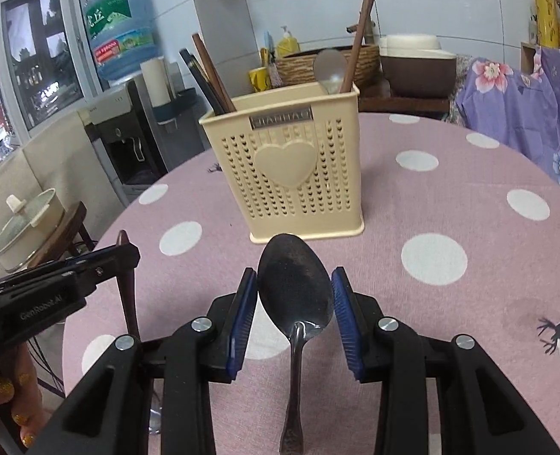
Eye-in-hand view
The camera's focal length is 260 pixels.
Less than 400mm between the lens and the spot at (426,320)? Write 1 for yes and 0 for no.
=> 1
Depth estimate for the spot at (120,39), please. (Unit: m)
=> 0.62m
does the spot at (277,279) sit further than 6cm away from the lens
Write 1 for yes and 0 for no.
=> 1
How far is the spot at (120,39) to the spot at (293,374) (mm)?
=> 1046mm
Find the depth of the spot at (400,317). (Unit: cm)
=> 20cm
